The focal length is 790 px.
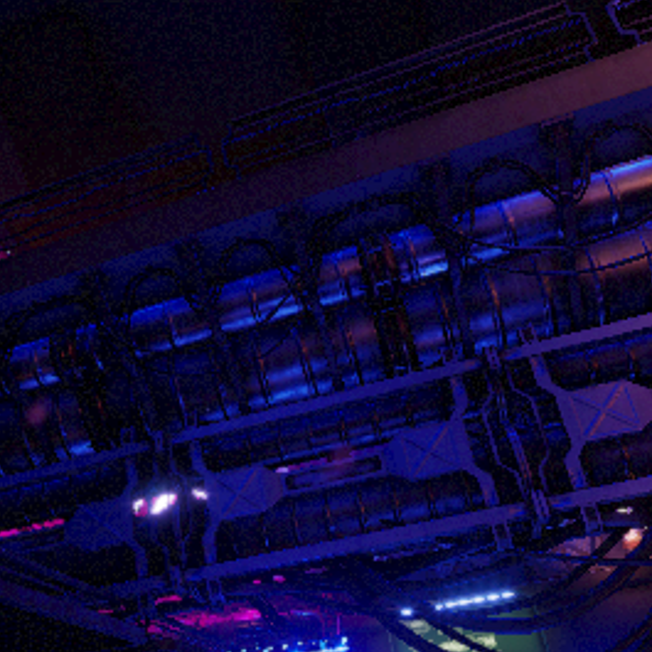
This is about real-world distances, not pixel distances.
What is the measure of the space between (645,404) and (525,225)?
9.39ft

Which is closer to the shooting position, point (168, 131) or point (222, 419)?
point (222, 419)

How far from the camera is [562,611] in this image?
35.1ft

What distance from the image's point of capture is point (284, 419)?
39.0 feet

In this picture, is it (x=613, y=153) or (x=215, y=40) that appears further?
(x=215, y=40)

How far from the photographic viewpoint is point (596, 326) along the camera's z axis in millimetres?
12660

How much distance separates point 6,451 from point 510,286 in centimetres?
855

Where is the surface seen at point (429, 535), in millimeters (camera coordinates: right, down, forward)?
(1322, 2842, 10735)

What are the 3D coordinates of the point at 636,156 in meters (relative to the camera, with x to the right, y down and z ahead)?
(4.11, -2.22, 12.44)

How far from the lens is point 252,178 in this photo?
38.1ft

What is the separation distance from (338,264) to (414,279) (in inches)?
43.6

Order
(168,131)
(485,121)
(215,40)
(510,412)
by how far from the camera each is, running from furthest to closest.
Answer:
(168,131) > (215,40) > (510,412) > (485,121)

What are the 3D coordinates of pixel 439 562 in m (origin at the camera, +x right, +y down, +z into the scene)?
(1.55, 3.41, 11.40)

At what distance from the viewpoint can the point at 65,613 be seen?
4186mm

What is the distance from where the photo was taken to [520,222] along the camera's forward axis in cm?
1184

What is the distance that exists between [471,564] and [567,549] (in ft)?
17.1

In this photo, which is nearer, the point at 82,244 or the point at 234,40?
the point at 82,244

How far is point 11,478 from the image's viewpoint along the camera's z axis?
12062 mm

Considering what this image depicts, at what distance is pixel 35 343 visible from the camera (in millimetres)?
12288

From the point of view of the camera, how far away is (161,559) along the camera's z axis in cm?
1156

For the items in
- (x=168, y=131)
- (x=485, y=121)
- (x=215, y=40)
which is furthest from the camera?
(x=168, y=131)

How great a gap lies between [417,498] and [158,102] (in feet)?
225

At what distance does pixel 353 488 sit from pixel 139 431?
3.72 metres
